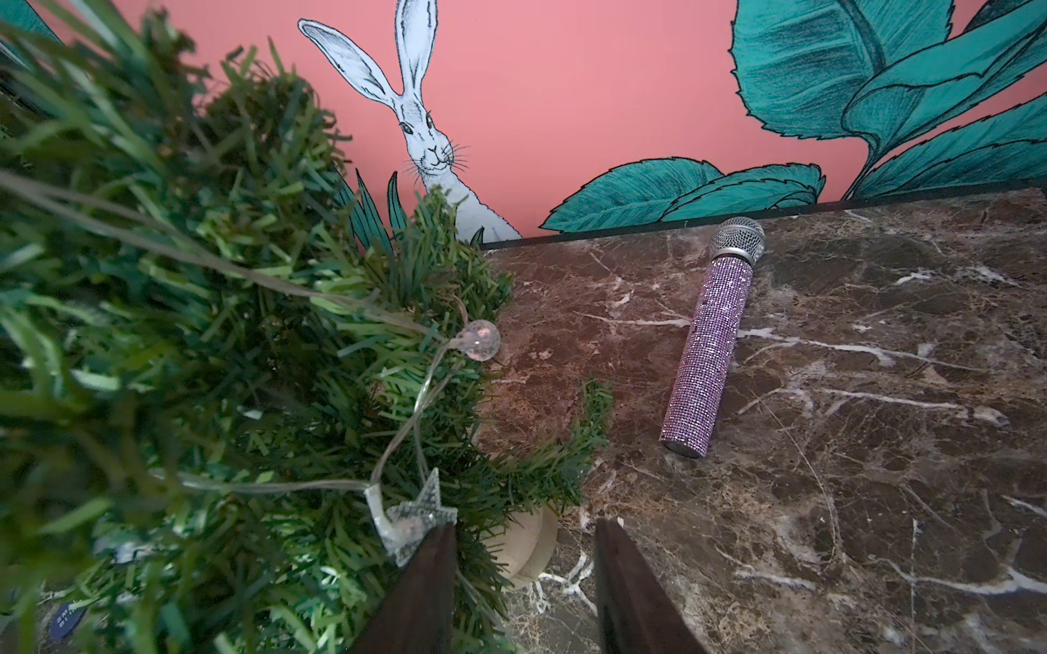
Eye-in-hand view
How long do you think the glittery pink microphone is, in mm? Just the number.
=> 228
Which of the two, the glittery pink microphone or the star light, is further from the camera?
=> glittery pink microphone
